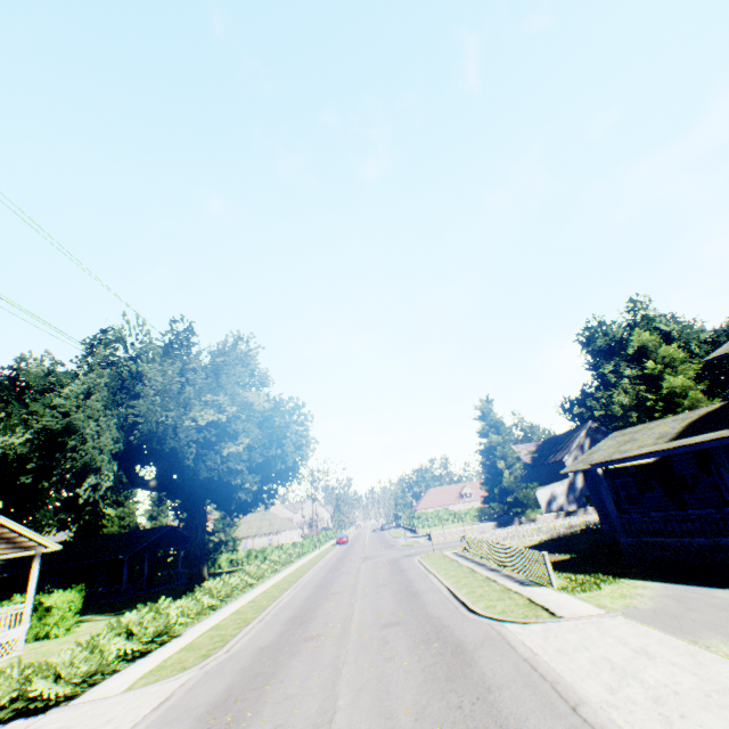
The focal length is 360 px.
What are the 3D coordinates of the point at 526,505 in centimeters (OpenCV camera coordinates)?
(1977, 1714, 4441)

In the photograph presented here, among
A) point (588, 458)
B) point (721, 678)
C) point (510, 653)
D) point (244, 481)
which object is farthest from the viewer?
point (244, 481)

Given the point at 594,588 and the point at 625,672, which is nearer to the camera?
the point at 625,672

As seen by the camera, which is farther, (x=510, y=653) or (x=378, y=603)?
(x=378, y=603)

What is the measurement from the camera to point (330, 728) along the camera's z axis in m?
6.99

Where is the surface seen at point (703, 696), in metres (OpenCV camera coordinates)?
(5.66, 5.54, 6.09)

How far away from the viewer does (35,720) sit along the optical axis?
374 inches

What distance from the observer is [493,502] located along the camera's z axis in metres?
44.7

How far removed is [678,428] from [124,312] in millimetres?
38132

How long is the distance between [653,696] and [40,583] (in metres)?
41.6

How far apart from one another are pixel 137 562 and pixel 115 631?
32.9m

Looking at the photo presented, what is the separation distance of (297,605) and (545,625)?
12741 millimetres

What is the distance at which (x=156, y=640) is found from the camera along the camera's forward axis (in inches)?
565

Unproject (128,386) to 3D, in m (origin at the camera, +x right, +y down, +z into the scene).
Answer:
(-18.67, 1.75, 28.80)

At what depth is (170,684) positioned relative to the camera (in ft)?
34.4

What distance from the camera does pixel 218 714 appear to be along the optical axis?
8195 mm

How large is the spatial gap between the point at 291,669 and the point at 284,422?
22054 mm

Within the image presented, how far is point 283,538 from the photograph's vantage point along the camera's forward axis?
73875 mm

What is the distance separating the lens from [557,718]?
6.20 m

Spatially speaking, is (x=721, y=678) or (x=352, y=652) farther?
(x=352, y=652)

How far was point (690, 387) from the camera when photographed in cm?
3059

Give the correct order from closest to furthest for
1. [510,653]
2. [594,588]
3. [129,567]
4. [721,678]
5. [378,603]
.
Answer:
[721,678], [510,653], [594,588], [378,603], [129,567]

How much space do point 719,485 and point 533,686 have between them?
16615 millimetres
